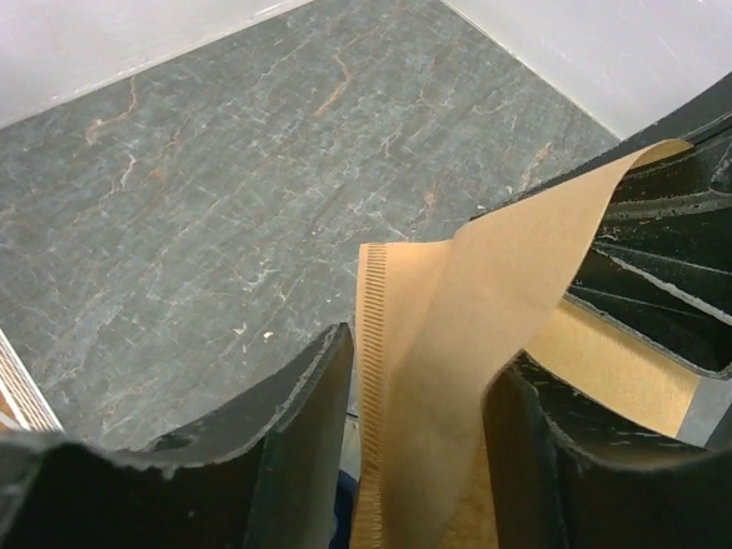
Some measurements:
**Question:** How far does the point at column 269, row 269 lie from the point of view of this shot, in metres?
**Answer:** 0.531 m

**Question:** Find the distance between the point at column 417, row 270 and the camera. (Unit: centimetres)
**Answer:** 16.3 cm

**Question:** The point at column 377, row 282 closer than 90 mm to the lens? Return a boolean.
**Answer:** False

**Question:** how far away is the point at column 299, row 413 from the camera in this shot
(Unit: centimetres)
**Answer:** 8.9 cm

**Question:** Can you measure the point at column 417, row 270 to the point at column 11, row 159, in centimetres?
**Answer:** 55.4 cm

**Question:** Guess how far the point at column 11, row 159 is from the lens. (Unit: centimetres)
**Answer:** 56.6 cm

